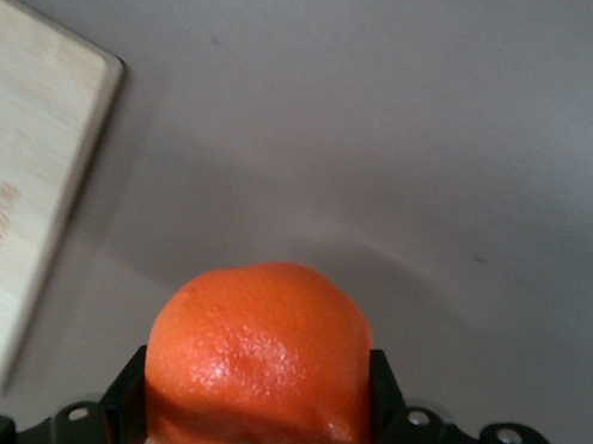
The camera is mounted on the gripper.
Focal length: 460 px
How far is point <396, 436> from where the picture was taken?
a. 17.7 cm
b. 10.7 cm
b.
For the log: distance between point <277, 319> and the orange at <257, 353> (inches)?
0.4 in
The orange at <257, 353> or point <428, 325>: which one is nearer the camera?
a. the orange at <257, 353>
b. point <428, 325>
a.
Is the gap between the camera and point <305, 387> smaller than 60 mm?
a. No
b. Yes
a.
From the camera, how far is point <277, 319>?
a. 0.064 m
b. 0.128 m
b.
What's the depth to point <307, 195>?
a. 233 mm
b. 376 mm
a.
